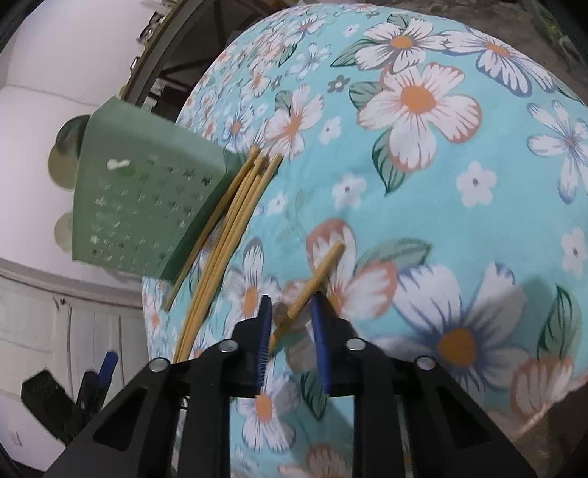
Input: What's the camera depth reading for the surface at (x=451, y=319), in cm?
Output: 6.7 cm
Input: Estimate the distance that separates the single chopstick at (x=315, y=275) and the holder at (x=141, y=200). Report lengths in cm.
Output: 15.7 cm
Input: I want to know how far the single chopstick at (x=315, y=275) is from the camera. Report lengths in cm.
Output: 11.2 cm
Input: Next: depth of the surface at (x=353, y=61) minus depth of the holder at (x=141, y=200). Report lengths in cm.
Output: -3.8 cm
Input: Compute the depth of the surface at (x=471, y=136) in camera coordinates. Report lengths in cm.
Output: 7.0 cm
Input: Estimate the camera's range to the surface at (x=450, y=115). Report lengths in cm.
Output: 7.7 cm
